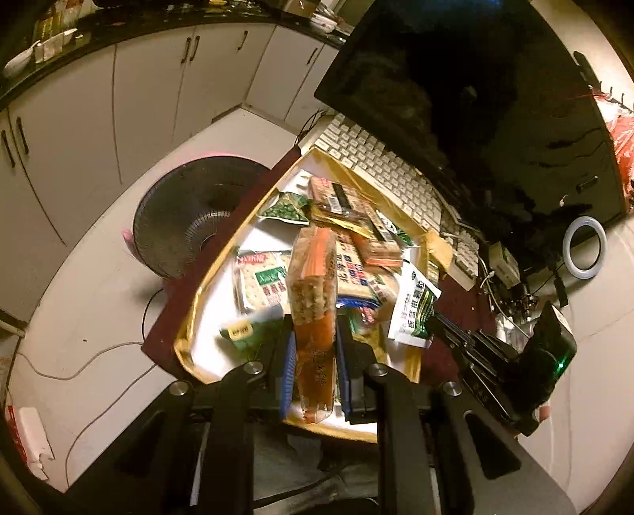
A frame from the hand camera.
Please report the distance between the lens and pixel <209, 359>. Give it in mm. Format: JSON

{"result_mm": 176}

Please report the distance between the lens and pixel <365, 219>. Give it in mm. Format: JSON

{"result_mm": 274}

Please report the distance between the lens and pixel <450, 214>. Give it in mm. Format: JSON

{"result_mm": 416}

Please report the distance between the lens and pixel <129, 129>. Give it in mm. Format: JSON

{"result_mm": 627}

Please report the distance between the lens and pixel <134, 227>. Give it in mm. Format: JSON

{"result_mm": 445}

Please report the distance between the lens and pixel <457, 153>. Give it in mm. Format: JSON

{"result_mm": 377}

